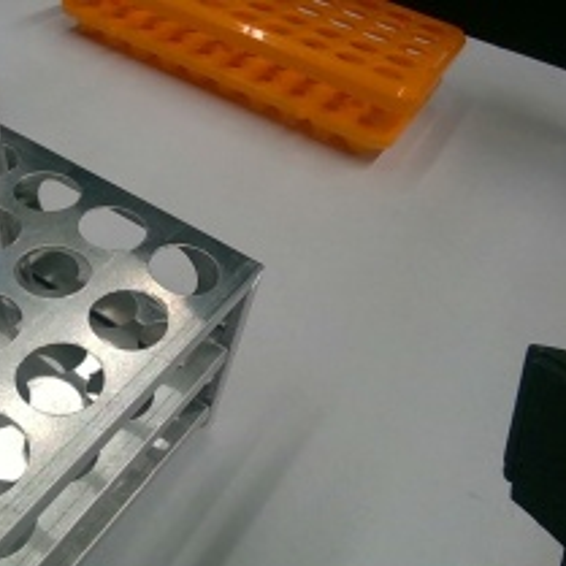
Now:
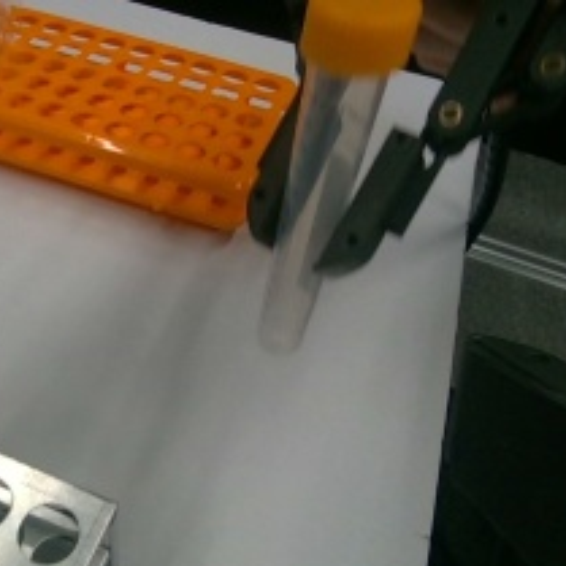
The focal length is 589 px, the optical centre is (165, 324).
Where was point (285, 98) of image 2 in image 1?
[449, 43]
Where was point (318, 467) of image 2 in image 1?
[448, 378]
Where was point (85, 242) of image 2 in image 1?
[218, 137]
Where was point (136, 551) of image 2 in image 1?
[235, 405]
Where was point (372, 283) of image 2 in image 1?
[520, 233]
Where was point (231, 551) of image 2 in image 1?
[342, 431]
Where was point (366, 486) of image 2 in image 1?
[504, 410]
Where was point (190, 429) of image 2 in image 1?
[309, 312]
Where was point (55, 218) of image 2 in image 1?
[191, 112]
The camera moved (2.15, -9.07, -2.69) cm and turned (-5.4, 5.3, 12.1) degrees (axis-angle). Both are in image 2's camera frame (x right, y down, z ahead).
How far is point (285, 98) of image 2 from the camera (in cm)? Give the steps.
In image 1: (449, 43)
Lens distortion: small
Corrected for the turn = (449, 43) rotated by (5.4, -5.3, -12.1) degrees = (327, -67)
Parallax in y = -67 - 98 = -165 px
Pixels from centre = -67 - 324 = -391 px
Depth = (focal length * move down - pixels from centre * move ahead) / parallax = (589 * (-9.07) - (-391) * (-2.69)) / (-165) = (-5342.23 - 1051.79) / (-165) = -6394.02 / (-165) = 38.8 cm
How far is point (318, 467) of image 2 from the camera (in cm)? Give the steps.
In image 1: (448, 378)
Lens distortion: small
Corrected for the turn = (448, 378) rotated by (5.4, -5.3, -12.1) degrees = (383, 269)
Parallax in y = 269 - 467 = -198 px
Pixels from centre = 269 - 324 = -55 px
Depth = (focal length * move down - pixels from centre * move ahead) / parallax = (589 * (-9.07) - (-55) * (-2.69)) / (-198) = (-5342.23 - 147.95) / (-198) = -5490.18 / (-198) = 27.7 cm
